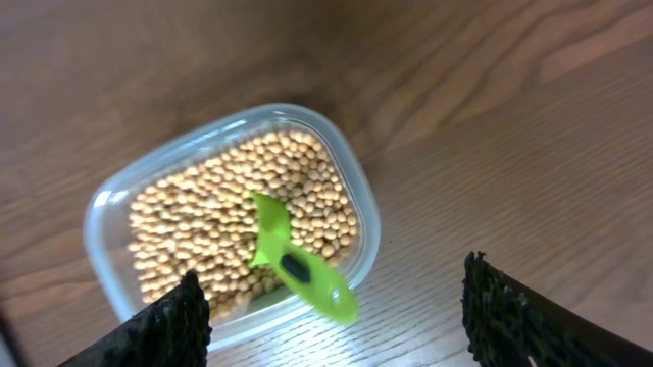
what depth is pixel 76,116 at About 25.9 cm
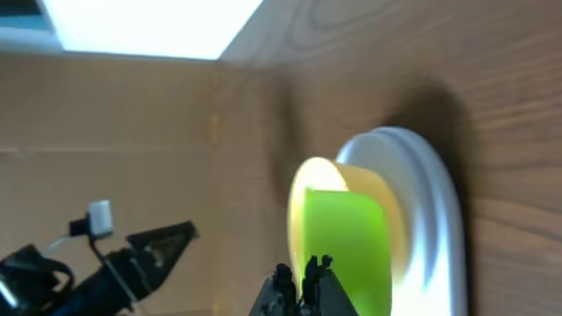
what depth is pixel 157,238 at About 53.7 cm
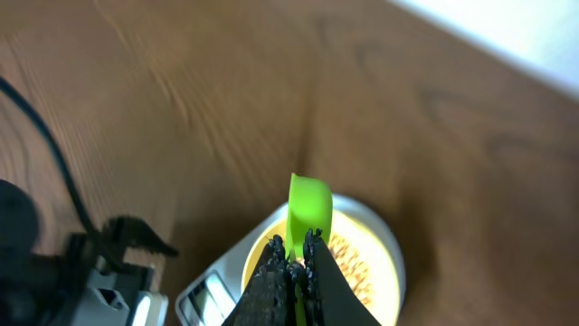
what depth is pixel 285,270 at About 7.9 cm
